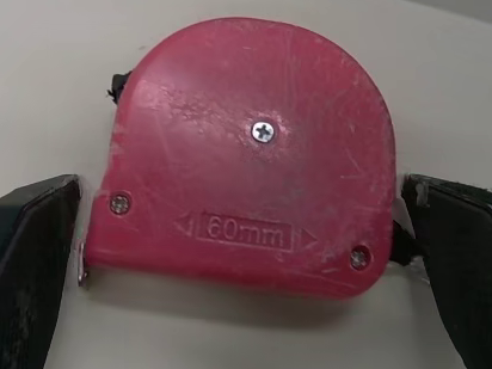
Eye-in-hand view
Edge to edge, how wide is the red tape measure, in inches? roughly 2.1 in
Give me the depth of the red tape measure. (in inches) roughly 3.3 in
